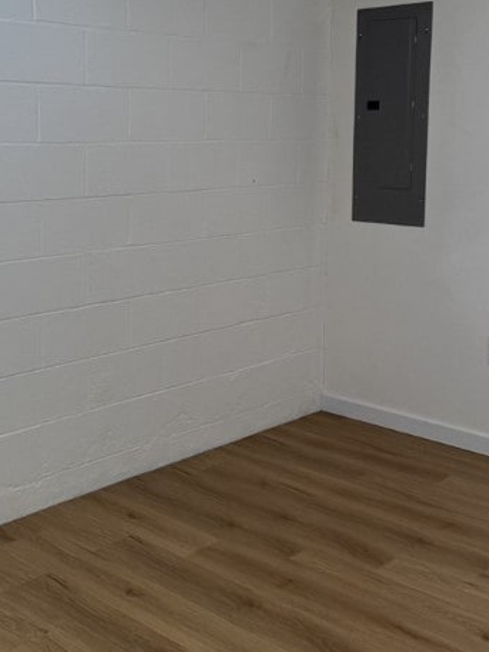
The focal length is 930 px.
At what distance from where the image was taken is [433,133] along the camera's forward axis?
13.6 ft

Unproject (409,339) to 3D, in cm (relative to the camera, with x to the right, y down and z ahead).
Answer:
(77, 6, 439)

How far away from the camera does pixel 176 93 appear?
3.77m

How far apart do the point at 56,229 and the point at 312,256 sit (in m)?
1.55

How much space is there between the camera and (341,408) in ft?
15.5

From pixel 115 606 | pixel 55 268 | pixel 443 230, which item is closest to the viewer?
pixel 115 606

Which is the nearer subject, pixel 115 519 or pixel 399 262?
pixel 115 519

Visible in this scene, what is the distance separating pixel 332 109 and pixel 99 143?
1438 millimetres

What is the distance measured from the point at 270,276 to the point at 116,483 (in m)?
1.21

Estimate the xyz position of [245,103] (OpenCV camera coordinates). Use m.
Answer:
(0.00, -0.99, 4.08)

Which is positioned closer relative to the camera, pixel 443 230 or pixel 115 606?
pixel 115 606

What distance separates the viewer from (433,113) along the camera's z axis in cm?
413

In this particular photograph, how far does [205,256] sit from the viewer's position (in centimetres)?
403

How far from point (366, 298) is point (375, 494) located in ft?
3.60

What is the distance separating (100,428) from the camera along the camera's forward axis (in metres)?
3.74

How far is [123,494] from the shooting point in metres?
3.74

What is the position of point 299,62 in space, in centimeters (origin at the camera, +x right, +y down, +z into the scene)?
(26, -125, 430)

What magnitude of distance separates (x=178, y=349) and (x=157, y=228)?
1.78ft

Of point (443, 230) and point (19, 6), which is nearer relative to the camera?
point (19, 6)

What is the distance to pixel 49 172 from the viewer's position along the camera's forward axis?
133 inches

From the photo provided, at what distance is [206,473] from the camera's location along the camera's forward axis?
3.96 meters

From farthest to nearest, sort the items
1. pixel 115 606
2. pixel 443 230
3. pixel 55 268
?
pixel 443 230, pixel 55 268, pixel 115 606

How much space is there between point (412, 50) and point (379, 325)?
130 centimetres
